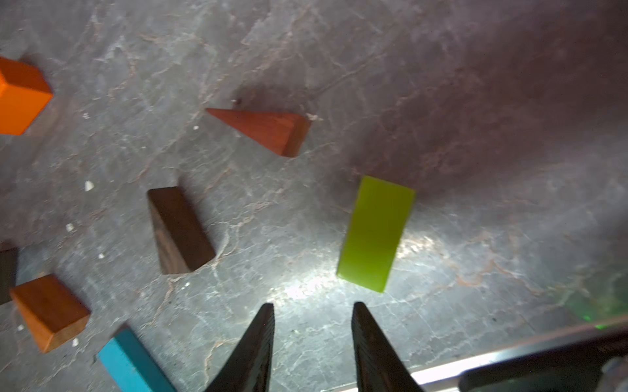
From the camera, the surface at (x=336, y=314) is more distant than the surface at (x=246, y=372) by eleven centimetres.
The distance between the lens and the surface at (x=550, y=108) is thirteen centimetres.
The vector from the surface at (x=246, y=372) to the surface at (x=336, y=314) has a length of twelve centimetres.
